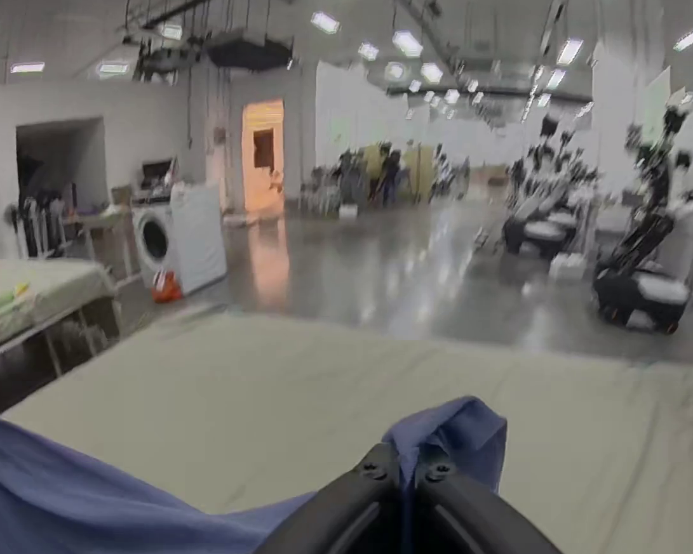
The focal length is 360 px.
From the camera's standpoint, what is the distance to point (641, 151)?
1.840 m

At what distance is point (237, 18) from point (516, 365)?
355.61 inches

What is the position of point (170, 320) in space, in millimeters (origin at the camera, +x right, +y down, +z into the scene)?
(-668, 151, 1271)

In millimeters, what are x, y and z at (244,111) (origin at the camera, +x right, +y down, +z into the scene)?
(-2429, -3782, 7677)

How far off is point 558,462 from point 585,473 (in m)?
0.059

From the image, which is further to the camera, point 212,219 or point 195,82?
point 195,82

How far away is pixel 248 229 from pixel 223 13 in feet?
17.778

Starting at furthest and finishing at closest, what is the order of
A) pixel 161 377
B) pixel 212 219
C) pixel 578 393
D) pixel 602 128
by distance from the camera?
1. pixel 602 128
2. pixel 212 219
3. pixel 161 377
4. pixel 578 393

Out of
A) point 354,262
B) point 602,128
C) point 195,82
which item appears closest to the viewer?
point 354,262

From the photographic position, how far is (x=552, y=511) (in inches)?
17.18

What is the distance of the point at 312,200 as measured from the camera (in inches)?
280.98

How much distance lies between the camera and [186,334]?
1157 mm

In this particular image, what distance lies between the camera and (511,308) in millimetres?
2439

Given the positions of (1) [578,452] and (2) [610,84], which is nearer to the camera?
(1) [578,452]

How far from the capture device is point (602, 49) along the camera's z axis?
4081mm

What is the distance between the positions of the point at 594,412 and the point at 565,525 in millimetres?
346

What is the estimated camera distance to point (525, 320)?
2.234 m

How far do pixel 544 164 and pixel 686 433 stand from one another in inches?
138.93

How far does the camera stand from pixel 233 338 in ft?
3.687

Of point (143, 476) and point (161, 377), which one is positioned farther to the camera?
point (161, 377)

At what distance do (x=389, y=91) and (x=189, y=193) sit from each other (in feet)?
20.717

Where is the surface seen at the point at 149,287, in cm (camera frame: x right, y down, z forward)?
(-178.9, 7.2, 300.6)

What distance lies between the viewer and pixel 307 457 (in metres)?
0.627
